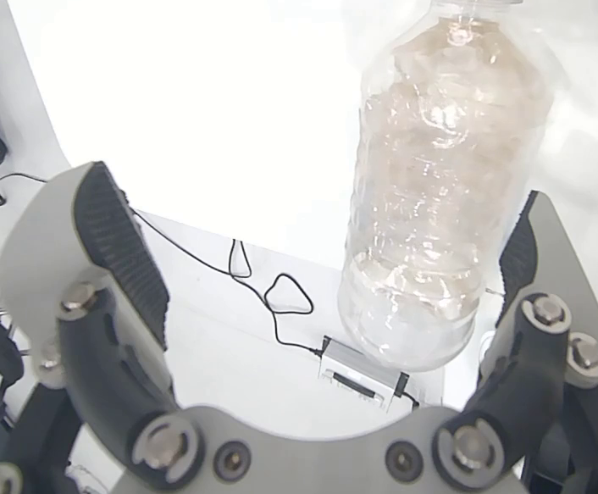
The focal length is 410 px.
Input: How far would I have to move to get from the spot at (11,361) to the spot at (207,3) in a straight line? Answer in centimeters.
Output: 195.7 cm
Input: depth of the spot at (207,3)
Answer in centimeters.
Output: 19.9 cm
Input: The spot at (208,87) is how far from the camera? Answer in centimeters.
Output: 23.2 cm
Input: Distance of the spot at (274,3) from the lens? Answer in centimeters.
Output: 18.1 cm
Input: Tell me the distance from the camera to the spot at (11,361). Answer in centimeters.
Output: 171.6 cm
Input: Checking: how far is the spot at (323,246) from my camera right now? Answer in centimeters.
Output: 26.3 cm
